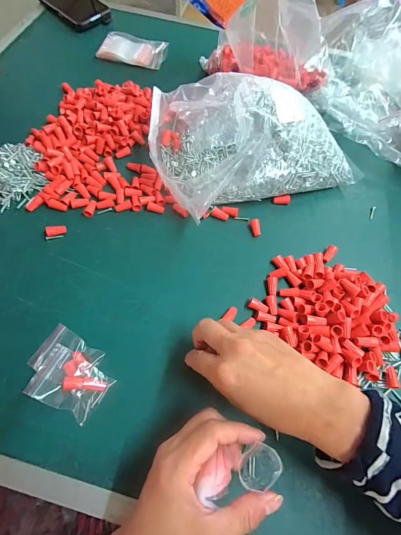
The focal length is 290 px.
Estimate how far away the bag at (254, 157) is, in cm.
38.7
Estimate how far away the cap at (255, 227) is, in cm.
38.2
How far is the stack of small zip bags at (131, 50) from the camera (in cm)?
53.4
